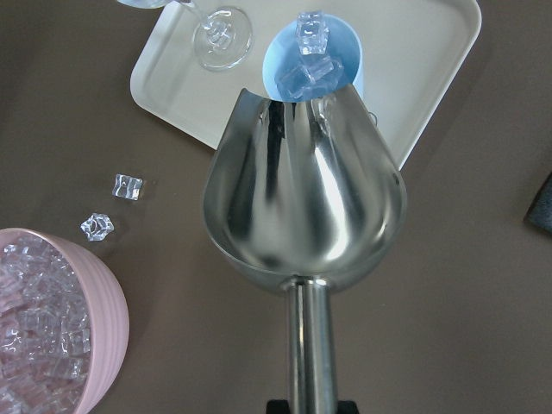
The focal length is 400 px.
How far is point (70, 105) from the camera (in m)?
0.485
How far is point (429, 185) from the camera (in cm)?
33.9
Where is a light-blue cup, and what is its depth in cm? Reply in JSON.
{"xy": [282, 55], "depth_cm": 31.3}
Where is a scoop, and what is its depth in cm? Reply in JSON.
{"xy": [305, 194], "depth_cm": 15.0}
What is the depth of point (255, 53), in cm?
40.6
